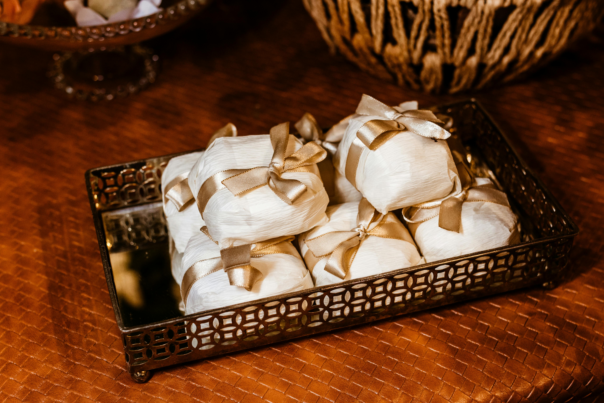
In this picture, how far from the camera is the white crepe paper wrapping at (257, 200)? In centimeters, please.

roughly 49.9 cm

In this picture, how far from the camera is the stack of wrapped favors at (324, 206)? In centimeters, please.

roughly 52.4 cm

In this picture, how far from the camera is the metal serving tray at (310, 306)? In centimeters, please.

roughly 50.7 cm

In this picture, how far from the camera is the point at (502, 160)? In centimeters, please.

roughly 60.8 cm

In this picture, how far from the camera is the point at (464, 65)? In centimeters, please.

roughly 67.9 cm

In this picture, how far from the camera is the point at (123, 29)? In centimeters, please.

roughly 61.3 cm

